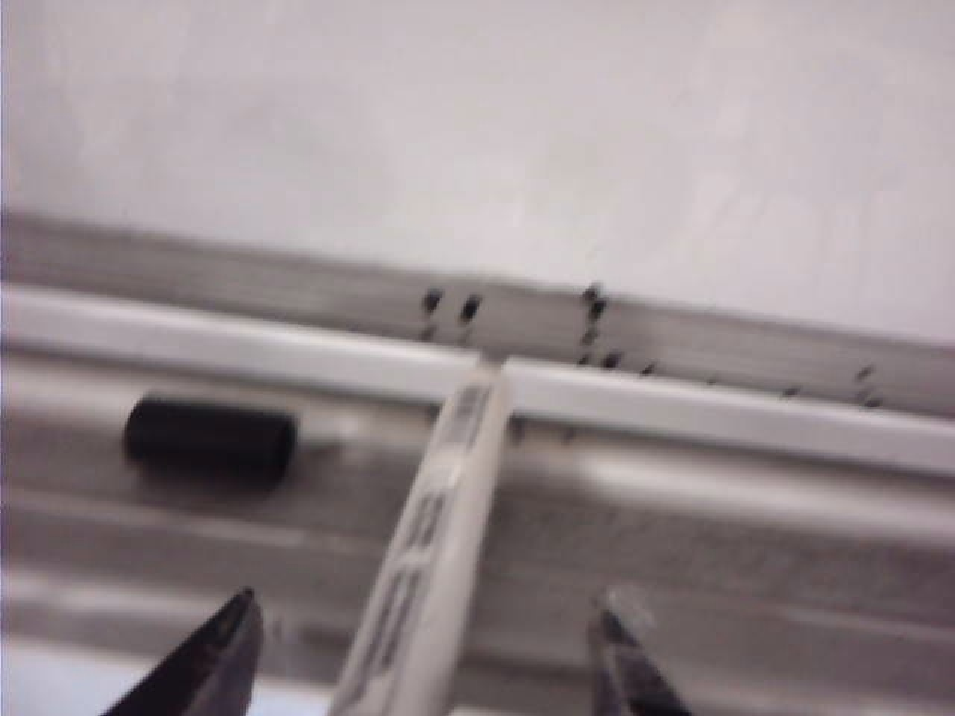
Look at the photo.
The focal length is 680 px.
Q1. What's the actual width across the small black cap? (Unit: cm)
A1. roughly 1.7cm

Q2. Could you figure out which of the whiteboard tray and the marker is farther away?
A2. the whiteboard tray

